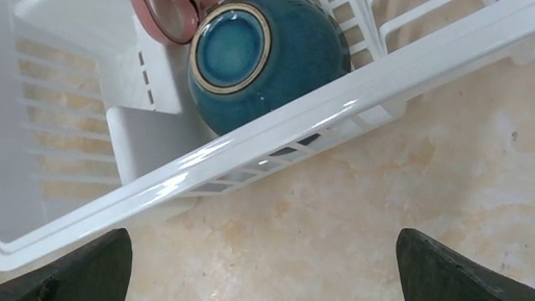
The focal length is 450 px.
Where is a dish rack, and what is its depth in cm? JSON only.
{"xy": [108, 118], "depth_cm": 29.4}
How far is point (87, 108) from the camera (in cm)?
45.1
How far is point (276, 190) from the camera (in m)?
0.354
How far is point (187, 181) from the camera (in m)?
0.214
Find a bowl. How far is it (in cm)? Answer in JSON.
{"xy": [268, 47], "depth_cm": 27.8}
